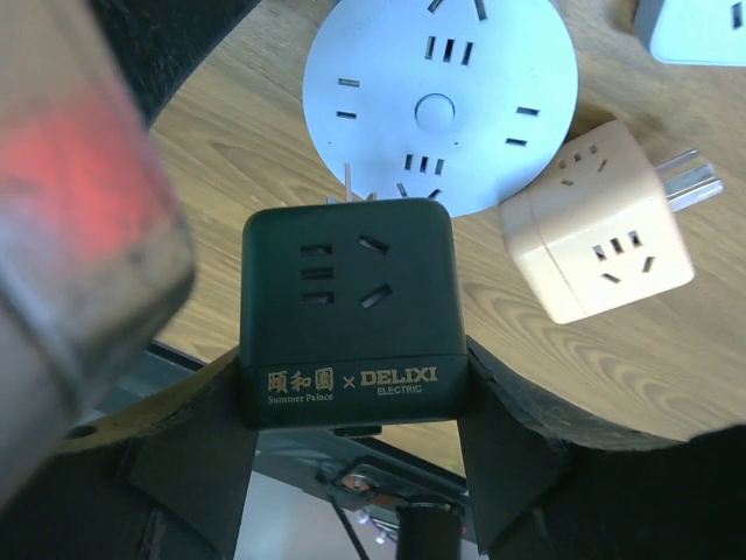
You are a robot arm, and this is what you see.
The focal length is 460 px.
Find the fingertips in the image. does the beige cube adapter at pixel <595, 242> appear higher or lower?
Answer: higher
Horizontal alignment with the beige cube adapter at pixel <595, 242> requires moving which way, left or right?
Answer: right
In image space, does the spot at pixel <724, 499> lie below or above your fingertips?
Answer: below
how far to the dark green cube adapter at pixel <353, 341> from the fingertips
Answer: 3.9 cm
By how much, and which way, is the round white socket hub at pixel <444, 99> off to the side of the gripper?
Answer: 3.1 cm to the right
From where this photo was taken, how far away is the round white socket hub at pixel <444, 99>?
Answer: 16.6 cm
